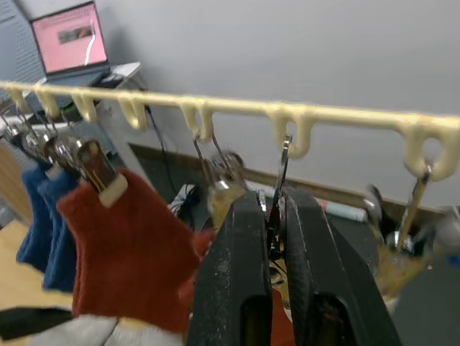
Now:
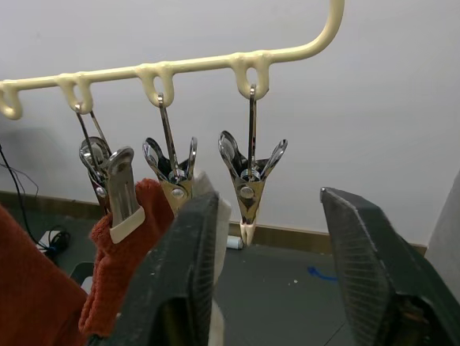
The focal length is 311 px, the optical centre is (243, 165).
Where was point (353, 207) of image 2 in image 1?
on the gripper
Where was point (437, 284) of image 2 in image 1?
on the gripper
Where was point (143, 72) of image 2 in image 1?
moved
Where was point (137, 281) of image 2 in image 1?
on the gripper
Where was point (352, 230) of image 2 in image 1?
on the gripper
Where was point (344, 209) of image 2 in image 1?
on the gripper
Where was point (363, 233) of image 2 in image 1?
on the gripper
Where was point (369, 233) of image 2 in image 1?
on the gripper
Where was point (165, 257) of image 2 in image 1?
on the gripper
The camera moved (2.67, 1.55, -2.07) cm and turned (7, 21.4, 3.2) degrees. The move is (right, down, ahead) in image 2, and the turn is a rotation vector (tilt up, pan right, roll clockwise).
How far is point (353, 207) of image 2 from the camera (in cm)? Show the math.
Match in image 1: it moves with the camera, so can't triangulate
Estimated depth: about 8.1 cm
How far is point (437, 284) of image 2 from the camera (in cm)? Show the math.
Match in image 1: it moves with the camera, so can't triangulate
Estimated depth: about 6.4 cm
